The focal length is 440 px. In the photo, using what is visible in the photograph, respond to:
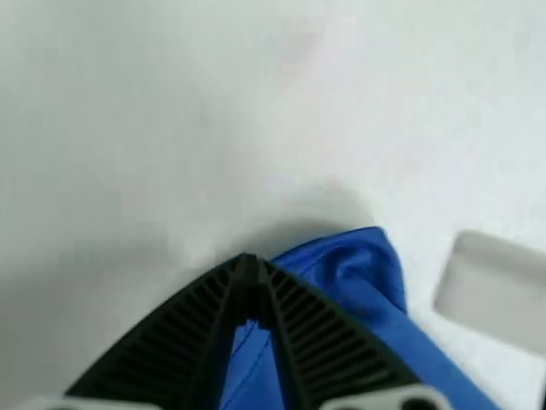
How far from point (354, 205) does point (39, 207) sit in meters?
0.109

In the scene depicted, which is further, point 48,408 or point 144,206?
point 144,206

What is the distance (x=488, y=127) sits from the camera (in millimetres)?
175

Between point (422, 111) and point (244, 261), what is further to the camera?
point (422, 111)

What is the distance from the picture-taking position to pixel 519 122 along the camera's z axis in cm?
17.7

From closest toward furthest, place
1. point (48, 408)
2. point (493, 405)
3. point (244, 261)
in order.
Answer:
point (48, 408) < point (244, 261) < point (493, 405)

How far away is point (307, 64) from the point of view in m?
0.167

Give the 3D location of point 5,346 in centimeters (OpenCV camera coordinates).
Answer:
(-8.5, 4.5, 14.3)

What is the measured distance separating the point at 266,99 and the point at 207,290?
0.080m

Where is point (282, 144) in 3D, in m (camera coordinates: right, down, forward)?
(0.003, -0.022, 0.162)

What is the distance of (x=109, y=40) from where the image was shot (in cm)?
15.7

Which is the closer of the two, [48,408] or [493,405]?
[48,408]

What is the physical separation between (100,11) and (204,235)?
0.087 metres

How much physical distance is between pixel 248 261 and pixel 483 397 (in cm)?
10.6

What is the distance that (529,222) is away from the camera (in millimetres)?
173

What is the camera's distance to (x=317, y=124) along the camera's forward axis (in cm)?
16.5

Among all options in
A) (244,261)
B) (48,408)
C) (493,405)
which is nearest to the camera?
(48,408)

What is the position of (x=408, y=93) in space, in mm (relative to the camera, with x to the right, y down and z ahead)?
(52, -43, 171)

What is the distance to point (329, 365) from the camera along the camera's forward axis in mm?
87

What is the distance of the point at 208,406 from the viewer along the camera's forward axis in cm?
9.4

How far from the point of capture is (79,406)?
0.075 meters

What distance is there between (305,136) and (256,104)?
0.070 feet
